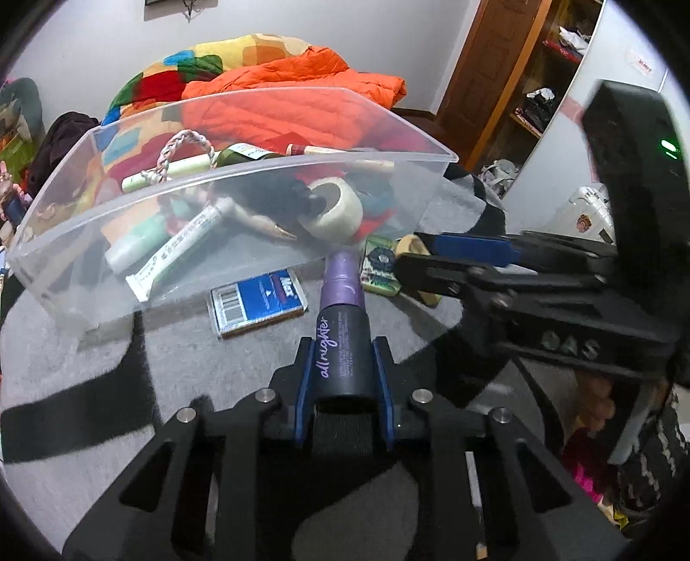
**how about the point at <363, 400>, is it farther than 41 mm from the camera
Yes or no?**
yes

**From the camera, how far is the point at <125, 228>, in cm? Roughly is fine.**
8 cm

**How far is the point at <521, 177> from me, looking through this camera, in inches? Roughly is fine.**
43 in

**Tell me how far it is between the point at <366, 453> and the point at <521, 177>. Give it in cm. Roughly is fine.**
147 cm

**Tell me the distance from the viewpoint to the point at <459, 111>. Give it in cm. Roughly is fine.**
181 cm

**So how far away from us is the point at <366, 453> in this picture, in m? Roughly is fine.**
0.10 m

